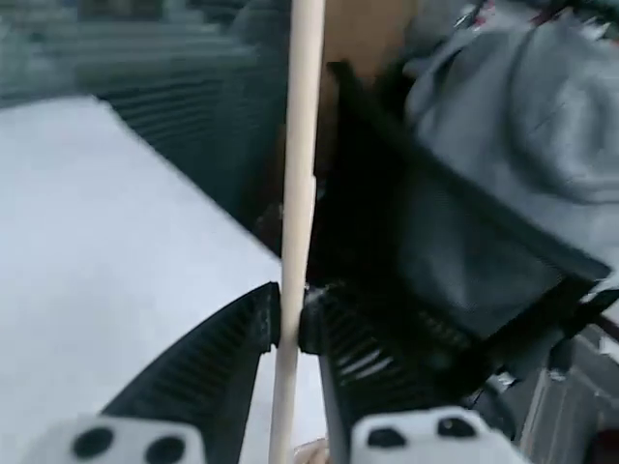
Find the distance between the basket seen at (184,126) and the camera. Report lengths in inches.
about 37.8 inches
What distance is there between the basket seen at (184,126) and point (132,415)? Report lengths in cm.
about 95.6 centimetres
